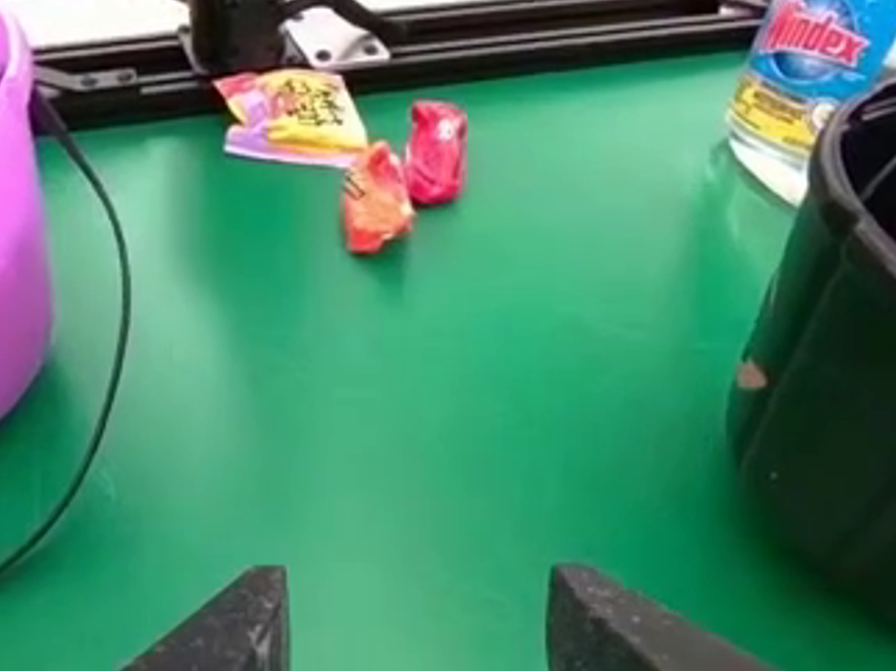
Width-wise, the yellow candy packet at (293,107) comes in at 3 in.
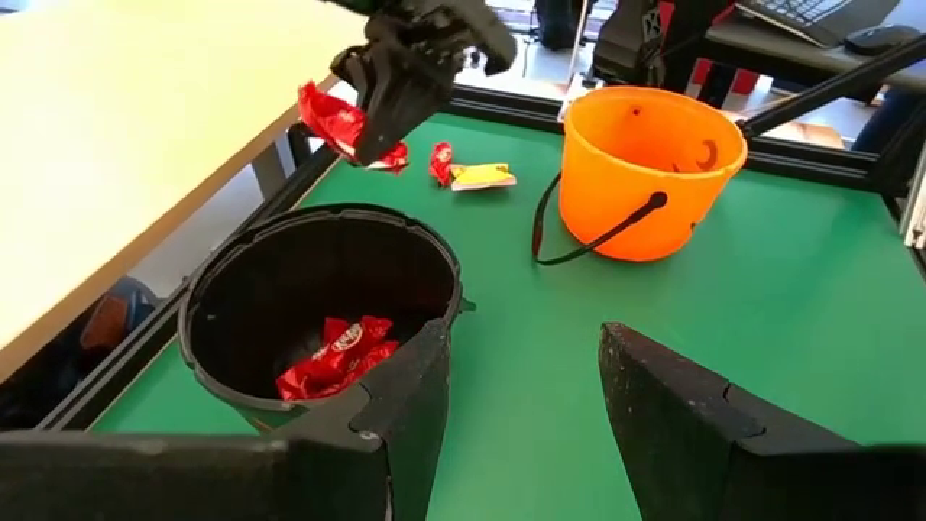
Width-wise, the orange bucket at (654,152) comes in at 6 in.
